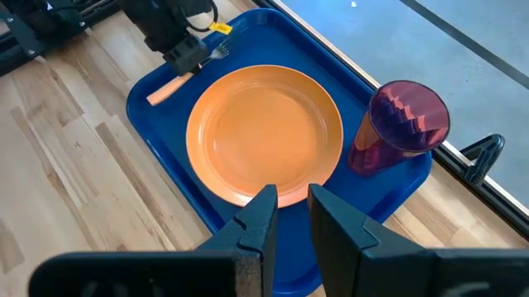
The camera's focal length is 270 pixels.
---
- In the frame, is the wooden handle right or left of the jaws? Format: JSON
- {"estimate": "left"}
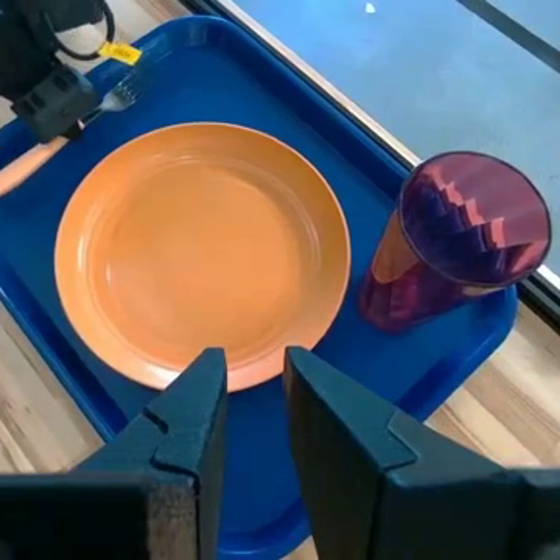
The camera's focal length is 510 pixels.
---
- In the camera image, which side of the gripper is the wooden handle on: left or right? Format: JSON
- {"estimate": "left"}
